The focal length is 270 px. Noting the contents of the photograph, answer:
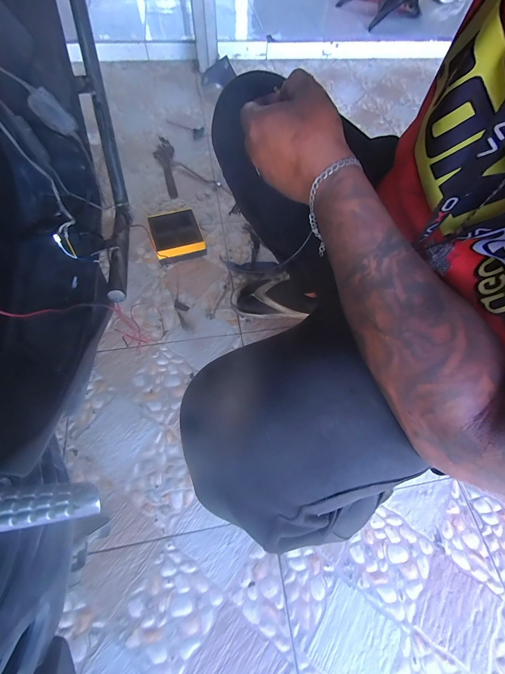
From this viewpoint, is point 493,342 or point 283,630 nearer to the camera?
point 493,342

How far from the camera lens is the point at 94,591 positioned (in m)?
0.455

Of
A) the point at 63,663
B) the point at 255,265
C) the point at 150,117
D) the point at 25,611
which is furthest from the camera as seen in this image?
the point at 150,117

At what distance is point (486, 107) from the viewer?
174 millimetres

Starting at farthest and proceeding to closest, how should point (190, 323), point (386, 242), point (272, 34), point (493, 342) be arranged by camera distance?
point (272, 34) > point (190, 323) > point (386, 242) > point (493, 342)

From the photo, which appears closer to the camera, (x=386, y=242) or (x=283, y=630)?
(x=386, y=242)

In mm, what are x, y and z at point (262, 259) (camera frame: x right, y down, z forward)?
(30, -230, 798)

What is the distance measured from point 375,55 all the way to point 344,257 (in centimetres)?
209.8

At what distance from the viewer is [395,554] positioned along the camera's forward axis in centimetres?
49.7

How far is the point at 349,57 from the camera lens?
4.842ft

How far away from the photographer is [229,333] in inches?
27.35

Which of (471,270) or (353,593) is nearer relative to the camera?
(471,270)

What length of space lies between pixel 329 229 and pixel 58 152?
538 millimetres

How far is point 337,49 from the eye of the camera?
144.9 cm

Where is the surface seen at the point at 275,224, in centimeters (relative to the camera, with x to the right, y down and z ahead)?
(3.9, -19.1, 45.6)

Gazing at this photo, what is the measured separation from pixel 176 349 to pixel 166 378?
0.076 meters

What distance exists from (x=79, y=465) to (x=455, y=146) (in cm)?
72.3

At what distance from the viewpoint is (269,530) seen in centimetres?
18.3

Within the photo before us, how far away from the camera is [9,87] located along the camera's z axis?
0.400 meters

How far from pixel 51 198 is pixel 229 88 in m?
0.377

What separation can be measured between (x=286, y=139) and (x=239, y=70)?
1.626 metres

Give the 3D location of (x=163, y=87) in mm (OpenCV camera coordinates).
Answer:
(-411, -1146, 1235)

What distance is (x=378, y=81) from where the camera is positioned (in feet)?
4.574
